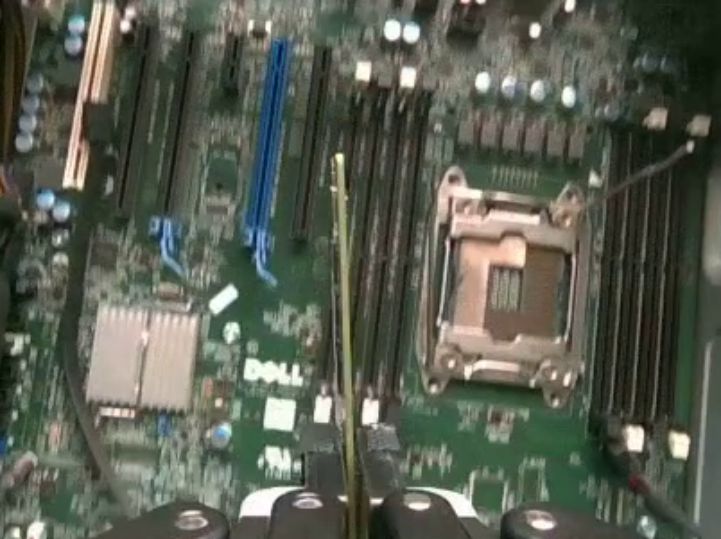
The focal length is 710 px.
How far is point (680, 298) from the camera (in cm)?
32.3
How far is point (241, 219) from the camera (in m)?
0.32
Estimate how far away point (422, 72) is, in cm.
33.4
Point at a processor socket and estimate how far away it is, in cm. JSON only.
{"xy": [512, 289], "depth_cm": 32.2}
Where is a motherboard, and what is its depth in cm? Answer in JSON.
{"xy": [187, 369], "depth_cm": 30.6}
